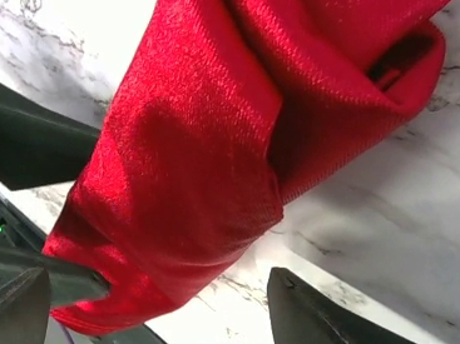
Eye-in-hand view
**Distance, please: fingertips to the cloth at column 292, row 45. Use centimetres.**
~9.1 cm.

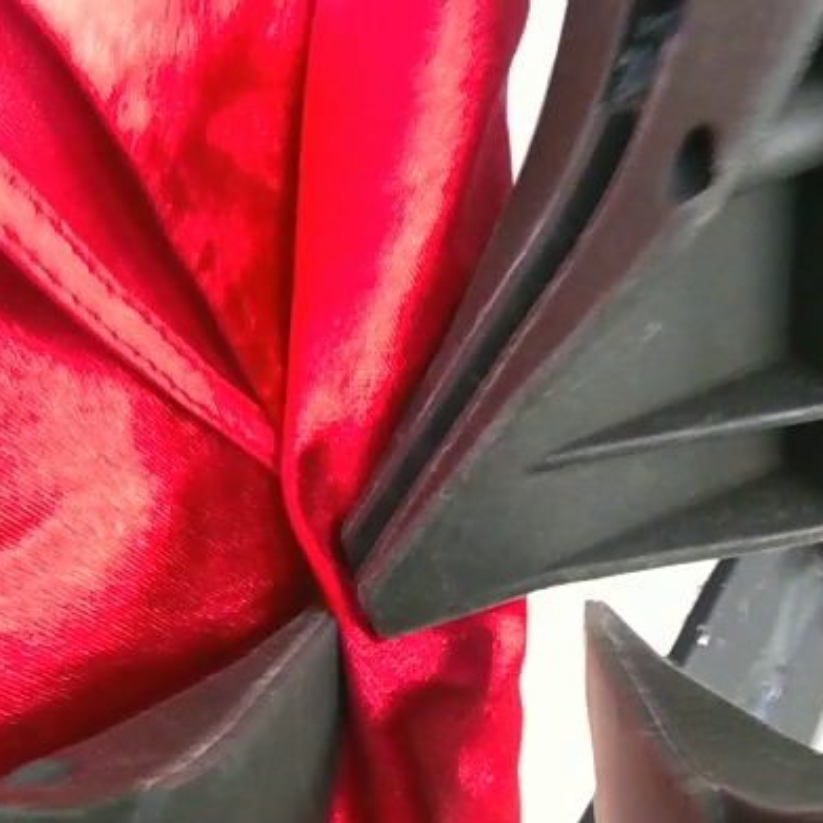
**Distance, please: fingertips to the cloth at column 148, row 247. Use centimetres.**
~7.9 cm.

